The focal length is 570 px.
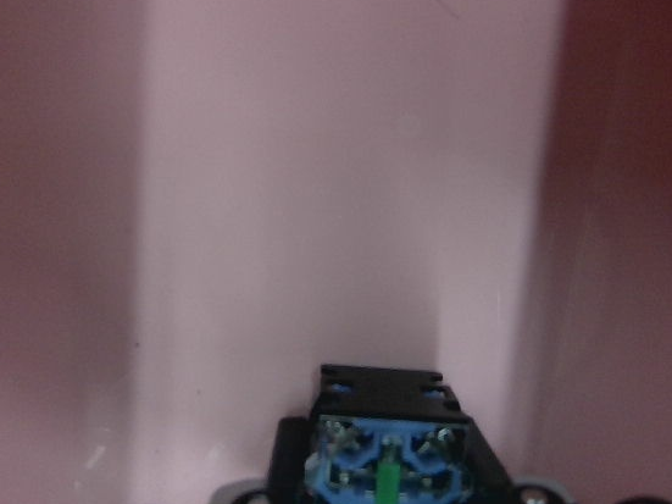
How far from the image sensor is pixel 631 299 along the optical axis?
0.146m

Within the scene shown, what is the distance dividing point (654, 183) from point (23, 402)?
17.0 cm

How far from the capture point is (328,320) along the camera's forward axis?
0.145 m

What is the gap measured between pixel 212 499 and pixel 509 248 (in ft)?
0.330

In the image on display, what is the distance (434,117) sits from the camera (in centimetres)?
13.6

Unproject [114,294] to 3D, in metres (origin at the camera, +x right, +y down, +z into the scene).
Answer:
(-0.056, 0.011, 0.143)

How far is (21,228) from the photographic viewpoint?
0.455ft

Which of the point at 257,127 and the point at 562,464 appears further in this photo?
the point at 562,464

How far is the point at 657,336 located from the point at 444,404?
6.2 centimetres

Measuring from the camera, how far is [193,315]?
144 mm

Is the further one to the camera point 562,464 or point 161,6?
point 562,464

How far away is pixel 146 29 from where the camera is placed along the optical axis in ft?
0.426

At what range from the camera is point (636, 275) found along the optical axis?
0.145 metres

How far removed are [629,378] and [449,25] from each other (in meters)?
0.103

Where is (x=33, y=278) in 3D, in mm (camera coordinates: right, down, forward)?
(-76, 7, 141)

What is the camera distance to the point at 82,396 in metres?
0.148

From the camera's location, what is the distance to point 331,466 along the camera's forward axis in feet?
0.411

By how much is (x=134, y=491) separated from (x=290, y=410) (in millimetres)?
49

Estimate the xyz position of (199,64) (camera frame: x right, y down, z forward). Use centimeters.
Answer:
(-3.2, -4.4, 13.2)

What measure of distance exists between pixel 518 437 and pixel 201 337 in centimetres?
8.9
